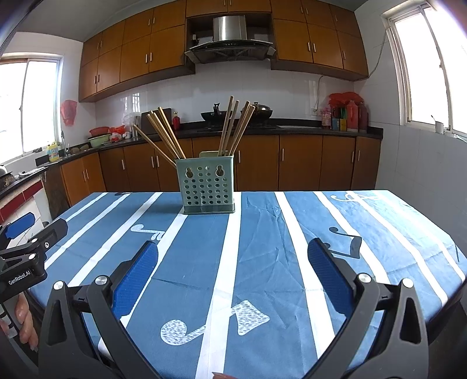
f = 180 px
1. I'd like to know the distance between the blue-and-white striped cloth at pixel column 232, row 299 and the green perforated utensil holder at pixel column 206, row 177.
The blue-and-white striped cloth at pixel column 232, row 299 and the green perforated utensil holder at pixel column 206, row 177 are 26.6 centimetres apart.
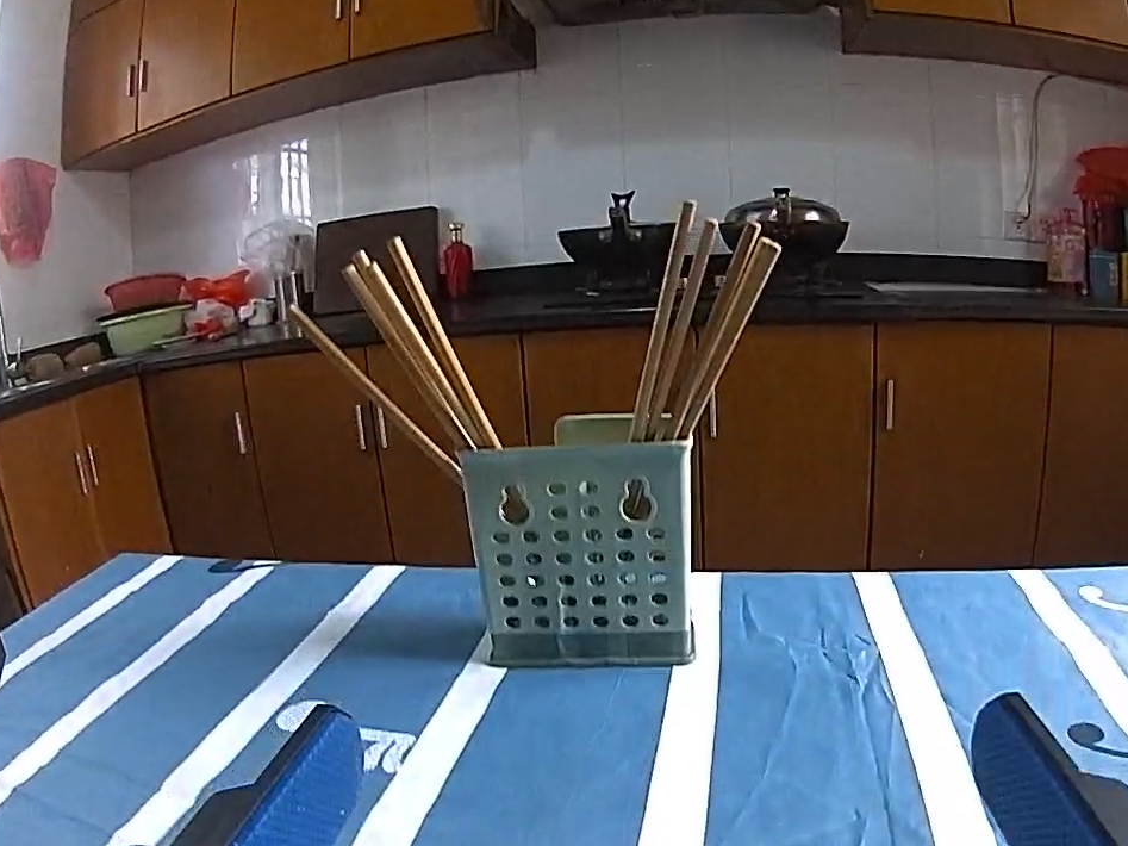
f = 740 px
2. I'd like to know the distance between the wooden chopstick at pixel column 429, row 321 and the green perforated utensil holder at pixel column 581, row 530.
The wooden chopstick at pixel column 429, row 321 and the green perforated utensil holder at pixel column 581, row 530 are 14.3 centimetres apart.
